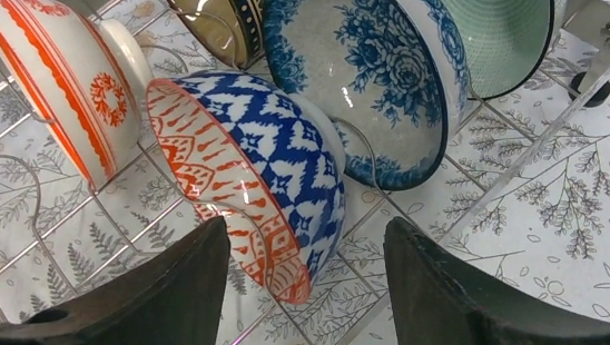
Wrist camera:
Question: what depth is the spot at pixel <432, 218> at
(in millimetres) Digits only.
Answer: 290

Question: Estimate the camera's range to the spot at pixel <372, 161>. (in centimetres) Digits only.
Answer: 25.8

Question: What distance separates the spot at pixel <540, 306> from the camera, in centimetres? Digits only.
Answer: 8.0

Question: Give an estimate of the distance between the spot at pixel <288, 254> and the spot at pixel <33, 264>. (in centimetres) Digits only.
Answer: 22.7

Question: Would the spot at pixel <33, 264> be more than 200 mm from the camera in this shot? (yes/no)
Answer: Yes.

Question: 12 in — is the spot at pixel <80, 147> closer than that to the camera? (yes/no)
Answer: Yes.

